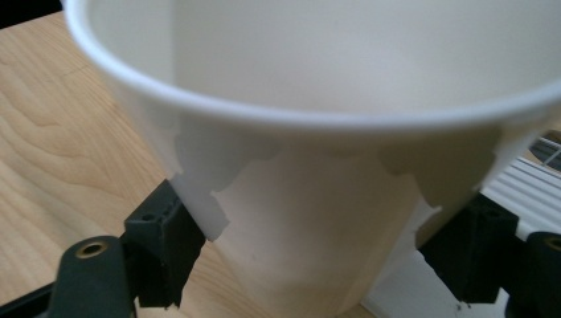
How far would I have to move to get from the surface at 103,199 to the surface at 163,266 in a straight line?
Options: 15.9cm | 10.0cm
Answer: 15.9cm
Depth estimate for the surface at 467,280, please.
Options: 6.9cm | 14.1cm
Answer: 6.9cm
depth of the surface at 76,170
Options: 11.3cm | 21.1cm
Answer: 21.1cm
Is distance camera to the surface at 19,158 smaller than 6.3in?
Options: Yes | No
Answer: No
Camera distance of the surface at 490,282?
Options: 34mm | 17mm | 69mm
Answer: 69mm
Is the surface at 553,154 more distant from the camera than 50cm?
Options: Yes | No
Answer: No
